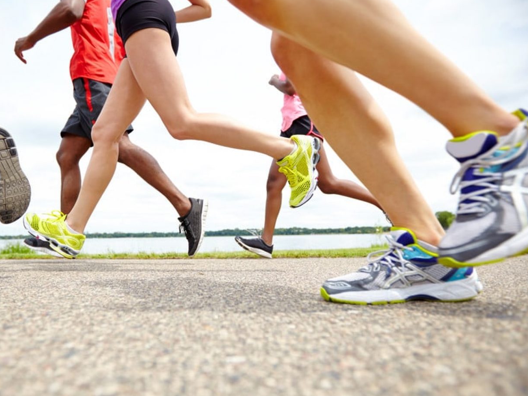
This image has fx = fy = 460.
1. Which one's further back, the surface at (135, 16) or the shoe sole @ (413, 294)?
the surface at (135, 16)
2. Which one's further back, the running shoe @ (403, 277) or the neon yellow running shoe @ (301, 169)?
the neon yellow running shoe
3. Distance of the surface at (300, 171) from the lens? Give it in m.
1.354 meters
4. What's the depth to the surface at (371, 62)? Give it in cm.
72.9 centimeters
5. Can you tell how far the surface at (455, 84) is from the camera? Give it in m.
0.716 meters
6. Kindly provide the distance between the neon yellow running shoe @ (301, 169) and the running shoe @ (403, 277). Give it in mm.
585 millimeters
